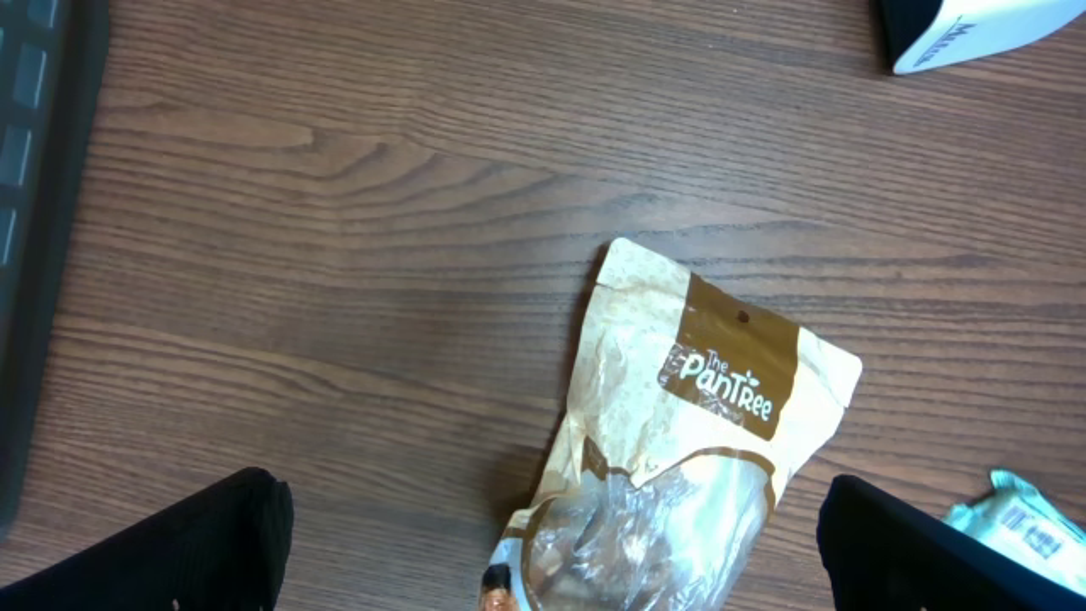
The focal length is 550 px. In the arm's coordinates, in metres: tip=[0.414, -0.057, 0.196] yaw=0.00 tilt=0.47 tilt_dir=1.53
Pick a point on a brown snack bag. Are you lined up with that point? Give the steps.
Brown snack bag: at (710, 387)
Going straight down, the gripper lands at: (535, 375)
Error right in the picture ≈ 0.082 m
Error up in the picture ≈ -0.001 m
Picture right, in the arm's axes = (cos(yaw), sin(yaw)) = (cos(0.00), sin(0.00)) = (1.000, 0.000)
Picture up, in the arm's axes = (-sin(yaw), cos(yaw)) = (0.000, 1.000)
Move = error right × picture right + error up × picture up = 0.082 × (1.000, 0.000) + (-0.001) × (0.000, 1.000) = (0.082, -0.001) m
Target = tip + move = (0.414, -0.057) + (0.082, -0.001) = (0.496, -0.058) m
Length of the move = √(0.082² + (-0.001)²) = 0.082 m
Lined up (within 0.02 m)? 0.082 ≥ 0.02, so no
